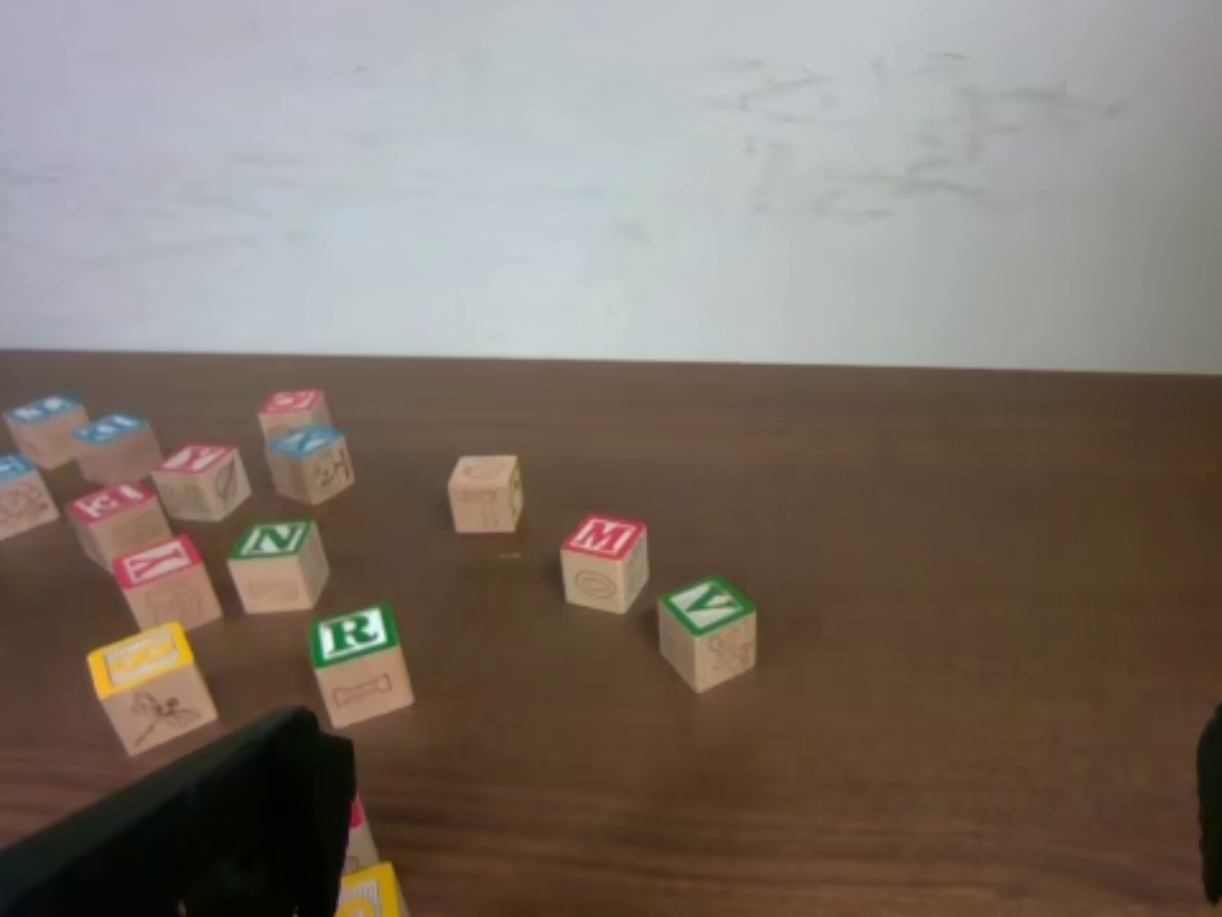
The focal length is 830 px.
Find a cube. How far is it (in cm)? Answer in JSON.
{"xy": [278, 559], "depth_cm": 36.5}
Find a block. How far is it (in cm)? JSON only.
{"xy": [156, 699], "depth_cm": 30.3}
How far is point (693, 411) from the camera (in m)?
0.56
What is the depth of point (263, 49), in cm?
53.3
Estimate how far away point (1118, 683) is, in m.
0.34
